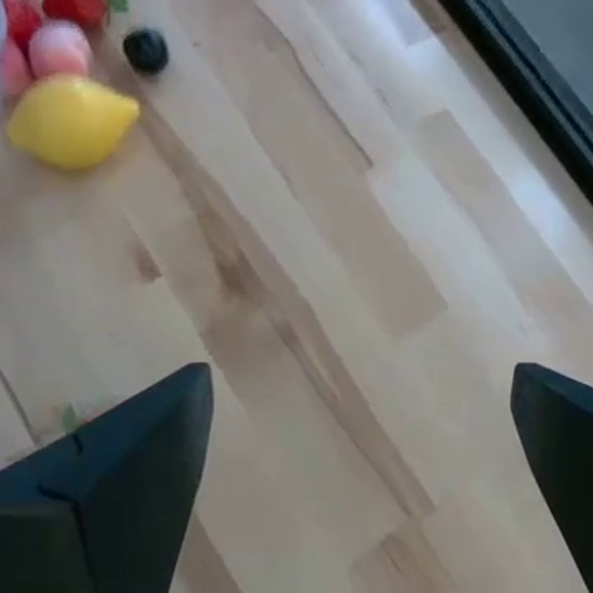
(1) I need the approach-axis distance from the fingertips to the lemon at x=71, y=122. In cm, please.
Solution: about 17.4 cm
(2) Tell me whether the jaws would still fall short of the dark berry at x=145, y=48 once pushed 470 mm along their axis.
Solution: no
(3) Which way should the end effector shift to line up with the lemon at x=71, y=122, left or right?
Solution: left
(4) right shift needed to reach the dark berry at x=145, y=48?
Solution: no
